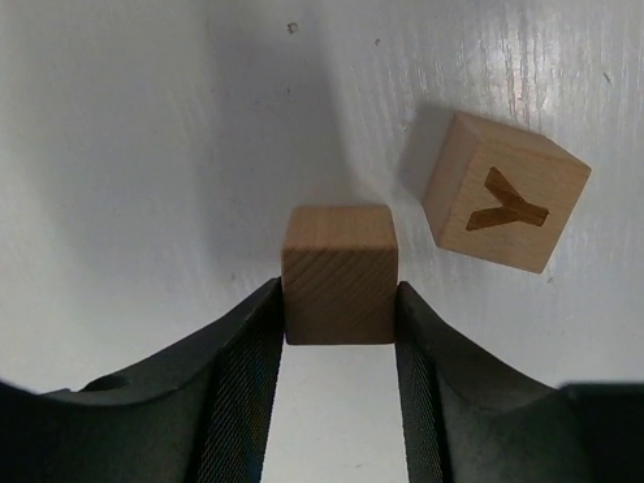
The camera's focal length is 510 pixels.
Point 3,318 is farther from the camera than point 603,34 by 4.7cm.
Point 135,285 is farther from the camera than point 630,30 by 4.0cm.
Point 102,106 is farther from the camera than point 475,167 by 2.8cm.
